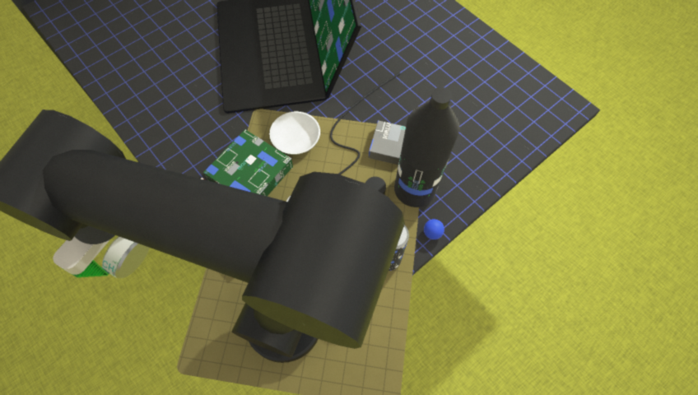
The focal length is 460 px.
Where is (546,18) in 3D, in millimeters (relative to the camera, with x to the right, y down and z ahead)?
(1000, -904, 2335)

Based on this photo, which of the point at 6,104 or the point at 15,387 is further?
the point at 6,104

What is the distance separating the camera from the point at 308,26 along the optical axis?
3.814ft

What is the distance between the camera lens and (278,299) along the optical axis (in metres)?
0.333

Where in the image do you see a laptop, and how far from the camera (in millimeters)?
(282, 50), 1128 millimeters

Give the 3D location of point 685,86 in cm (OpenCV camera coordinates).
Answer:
(156.1, -51.4, 214.7)

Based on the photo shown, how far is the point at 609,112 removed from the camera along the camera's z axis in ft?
6.837

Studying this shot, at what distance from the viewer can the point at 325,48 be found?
1067mm

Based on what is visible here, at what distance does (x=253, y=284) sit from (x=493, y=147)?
0.792m

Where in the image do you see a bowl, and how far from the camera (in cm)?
(295, 132), 103.3 cm

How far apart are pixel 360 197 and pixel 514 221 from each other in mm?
1621

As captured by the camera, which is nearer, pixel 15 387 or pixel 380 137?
pixel 380 137

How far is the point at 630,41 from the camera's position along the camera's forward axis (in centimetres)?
226.8

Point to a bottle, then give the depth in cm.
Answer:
[425,149], 75.8 cm

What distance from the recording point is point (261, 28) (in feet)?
3.801

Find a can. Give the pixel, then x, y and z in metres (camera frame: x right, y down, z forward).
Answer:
(123, 257), at (-0.378, 0.100, 0.776)

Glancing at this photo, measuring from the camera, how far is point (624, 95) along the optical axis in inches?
83.71

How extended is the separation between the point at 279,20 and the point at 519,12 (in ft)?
5.416

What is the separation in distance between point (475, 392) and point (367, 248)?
1429 millimetres

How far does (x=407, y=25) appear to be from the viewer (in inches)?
46.48

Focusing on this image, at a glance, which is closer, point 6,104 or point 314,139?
point 314,139
